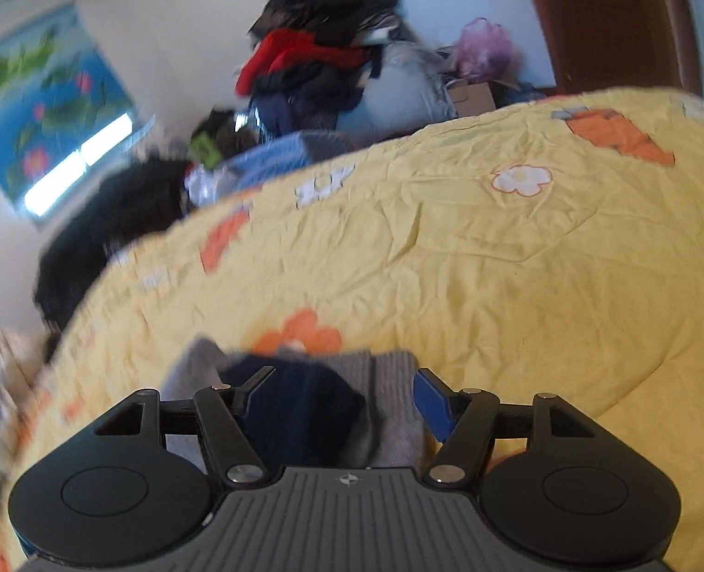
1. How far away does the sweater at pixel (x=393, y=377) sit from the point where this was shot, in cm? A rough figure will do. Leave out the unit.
21
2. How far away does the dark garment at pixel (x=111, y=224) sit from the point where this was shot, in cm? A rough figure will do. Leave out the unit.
77
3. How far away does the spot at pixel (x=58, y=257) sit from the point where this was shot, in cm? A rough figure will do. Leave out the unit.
75
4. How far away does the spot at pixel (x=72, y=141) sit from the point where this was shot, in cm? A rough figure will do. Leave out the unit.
158
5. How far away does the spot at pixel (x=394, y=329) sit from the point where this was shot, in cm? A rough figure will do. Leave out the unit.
25
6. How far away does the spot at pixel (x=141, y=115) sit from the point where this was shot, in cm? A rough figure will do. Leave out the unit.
202
